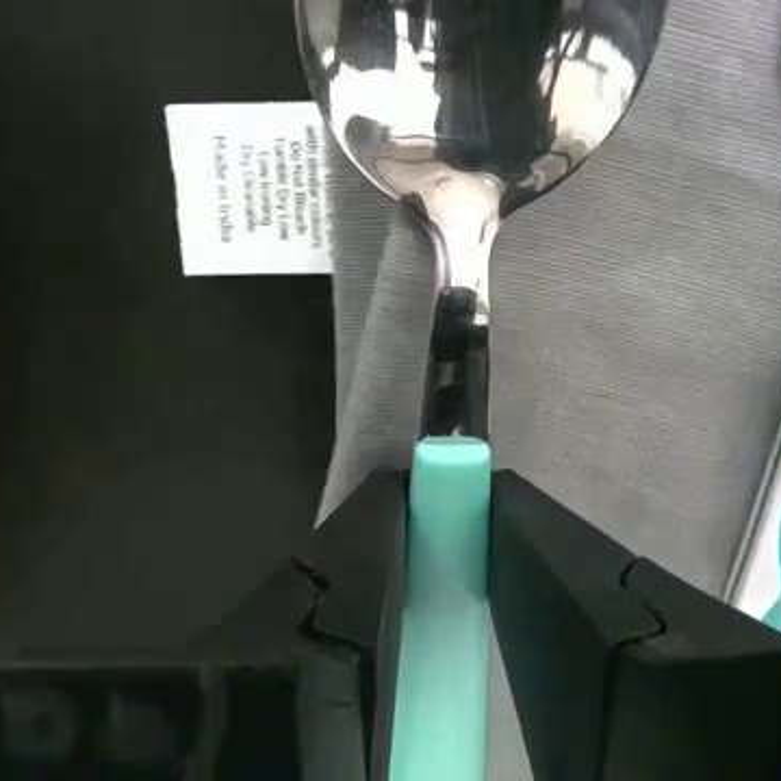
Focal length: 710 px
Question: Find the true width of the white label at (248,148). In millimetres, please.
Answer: around 23 millimetres

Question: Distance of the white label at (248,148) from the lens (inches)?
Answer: around 4.1 inches

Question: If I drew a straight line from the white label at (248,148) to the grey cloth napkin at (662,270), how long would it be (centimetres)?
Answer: around 6.2 centimetres

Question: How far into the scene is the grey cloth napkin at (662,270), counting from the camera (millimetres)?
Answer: around 99 millimetres

